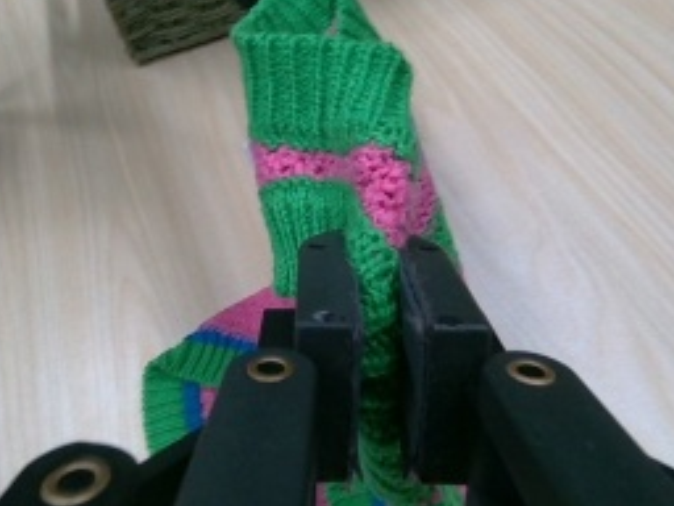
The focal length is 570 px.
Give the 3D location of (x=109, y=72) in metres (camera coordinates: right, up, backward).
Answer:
(-0.151, 0.120, -0.369)

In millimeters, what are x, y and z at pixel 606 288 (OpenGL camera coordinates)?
(113, -15, -246)

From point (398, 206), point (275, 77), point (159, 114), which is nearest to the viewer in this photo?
point (398, 206)

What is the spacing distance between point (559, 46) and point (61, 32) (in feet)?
1.115

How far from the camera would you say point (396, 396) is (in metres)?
0.091

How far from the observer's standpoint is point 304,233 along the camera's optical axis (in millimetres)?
134

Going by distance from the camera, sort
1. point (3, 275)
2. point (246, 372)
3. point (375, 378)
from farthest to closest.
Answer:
point (3, 275)
point (375, 378)
point (246, 372)

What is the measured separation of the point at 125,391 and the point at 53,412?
31 millimetres

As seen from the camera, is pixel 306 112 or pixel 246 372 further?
pixel 306 112

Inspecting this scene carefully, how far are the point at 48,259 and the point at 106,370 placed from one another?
0.077m

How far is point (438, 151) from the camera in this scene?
299 mm

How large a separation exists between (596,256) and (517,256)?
33 mm

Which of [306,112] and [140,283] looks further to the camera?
[140,283]

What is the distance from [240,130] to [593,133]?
18.8 centimetres

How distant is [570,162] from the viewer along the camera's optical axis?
11.26 inches

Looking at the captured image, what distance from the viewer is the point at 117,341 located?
255 mm

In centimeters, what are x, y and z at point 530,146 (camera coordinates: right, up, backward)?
(9.8, 5.4, -29.4)

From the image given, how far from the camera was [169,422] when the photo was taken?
211mm

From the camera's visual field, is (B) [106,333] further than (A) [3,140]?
No

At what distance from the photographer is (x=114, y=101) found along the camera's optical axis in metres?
0.352

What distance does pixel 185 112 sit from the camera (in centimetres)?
33.8

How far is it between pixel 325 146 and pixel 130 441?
0.158 meters

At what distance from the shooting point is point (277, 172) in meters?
0.140
